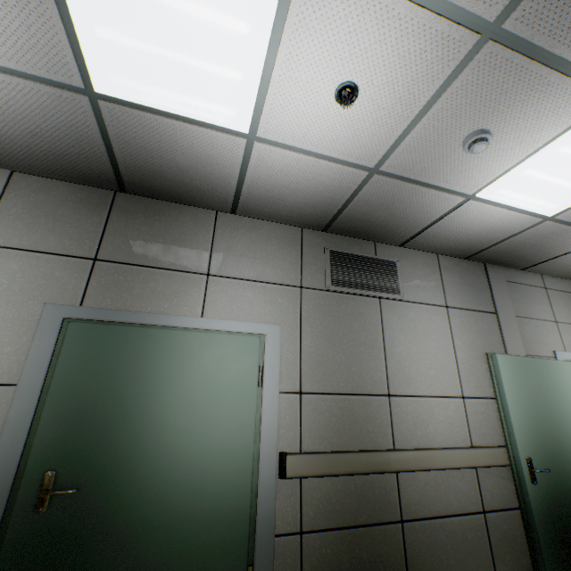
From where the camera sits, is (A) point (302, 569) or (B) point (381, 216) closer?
(A) point (302, 569)

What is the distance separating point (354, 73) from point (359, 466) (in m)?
2.86

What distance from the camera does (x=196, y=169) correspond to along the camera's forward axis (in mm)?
2330

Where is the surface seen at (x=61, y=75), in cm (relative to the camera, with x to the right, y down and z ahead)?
(-130, -122, 166)

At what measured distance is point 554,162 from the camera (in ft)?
7.14

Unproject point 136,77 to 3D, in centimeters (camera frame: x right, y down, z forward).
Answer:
(-87, -121, 166)

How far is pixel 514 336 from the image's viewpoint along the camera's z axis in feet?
11.5

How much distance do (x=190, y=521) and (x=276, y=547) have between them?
67 centimetres

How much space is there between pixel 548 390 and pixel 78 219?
200 inches

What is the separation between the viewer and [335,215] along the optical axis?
2.91 m

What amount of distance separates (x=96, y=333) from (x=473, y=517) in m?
3.67

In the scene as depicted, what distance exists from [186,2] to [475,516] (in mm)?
4316

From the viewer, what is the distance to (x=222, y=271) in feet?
8.84

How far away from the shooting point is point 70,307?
7.22 feet

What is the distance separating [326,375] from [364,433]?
610mm

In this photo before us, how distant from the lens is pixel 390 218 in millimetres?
2904

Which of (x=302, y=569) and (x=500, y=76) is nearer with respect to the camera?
(x=500, y=76)

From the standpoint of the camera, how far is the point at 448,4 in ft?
4.35

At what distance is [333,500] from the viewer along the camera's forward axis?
7.63 ft

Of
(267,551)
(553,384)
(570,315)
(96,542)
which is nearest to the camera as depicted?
(96,542)

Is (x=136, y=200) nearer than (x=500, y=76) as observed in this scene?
No

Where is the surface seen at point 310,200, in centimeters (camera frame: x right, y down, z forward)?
(23, -80, 267)

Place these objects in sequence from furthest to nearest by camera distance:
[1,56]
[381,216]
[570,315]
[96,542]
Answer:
[570,315], [381,216], [96,542], [1,56]
